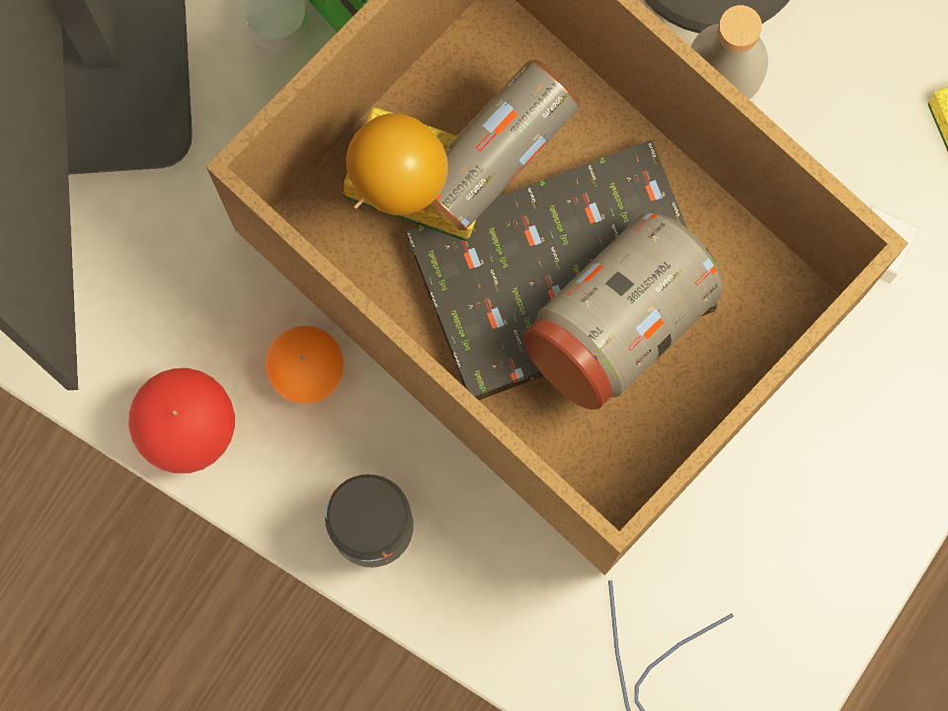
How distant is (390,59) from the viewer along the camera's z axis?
1993mm

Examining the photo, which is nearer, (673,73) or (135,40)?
(673,73)

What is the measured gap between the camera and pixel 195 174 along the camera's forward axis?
2.057 meters

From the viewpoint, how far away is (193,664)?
8.575 ft

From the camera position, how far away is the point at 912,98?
206.6 cm

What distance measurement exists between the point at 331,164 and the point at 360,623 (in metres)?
0.706

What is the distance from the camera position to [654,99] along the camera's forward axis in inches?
78.50

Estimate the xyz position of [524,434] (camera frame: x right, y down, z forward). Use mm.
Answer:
(40, 61, 2021)

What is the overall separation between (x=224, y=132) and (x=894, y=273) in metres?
0.540

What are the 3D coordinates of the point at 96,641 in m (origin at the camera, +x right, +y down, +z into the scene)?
(-0.383, 0.290, 2.617)

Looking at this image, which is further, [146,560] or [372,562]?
[146,560]

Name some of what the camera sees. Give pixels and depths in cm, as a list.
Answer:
- can [503,141]: 192.8 cm

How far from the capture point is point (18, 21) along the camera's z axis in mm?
1735

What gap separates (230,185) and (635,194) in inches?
13.88

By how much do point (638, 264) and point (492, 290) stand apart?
0.464 feet

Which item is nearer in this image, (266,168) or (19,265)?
(19,265)

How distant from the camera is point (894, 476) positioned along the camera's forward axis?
2.019m

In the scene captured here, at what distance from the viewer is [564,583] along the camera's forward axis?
2006 millimetres
